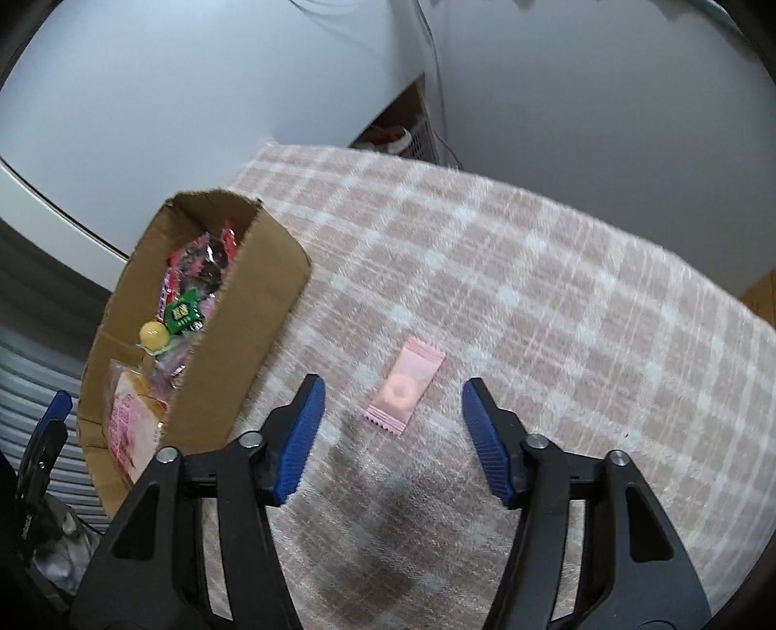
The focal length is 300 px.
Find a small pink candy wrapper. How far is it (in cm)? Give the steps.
Location: (405, 390)
Endpoints: (381, 426), (427, 343)
Size in pixels = sqrt((427 - 381)^2 + (426 - 343)^2) = 95 px
True size: about 4.9 cm
Depth = focal length * true size / size in pixels = 300 * 4.9 / 95 = 15.5 cm
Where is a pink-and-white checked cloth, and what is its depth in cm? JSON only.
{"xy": [557, 271], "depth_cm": 14.9}
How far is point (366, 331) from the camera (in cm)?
17.0
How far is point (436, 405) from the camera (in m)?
0.14
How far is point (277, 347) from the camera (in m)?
0.18
